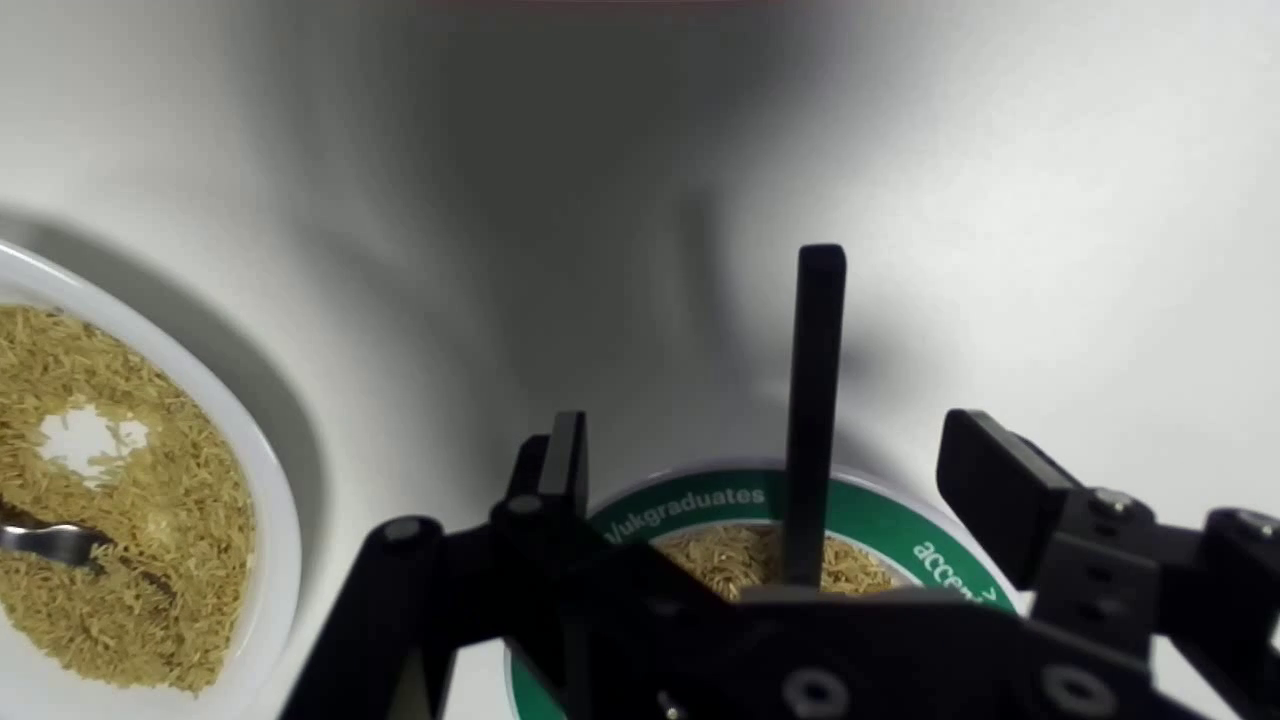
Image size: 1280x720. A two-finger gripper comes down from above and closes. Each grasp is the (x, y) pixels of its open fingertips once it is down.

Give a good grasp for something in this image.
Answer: [[740, 400], [867, 400]]

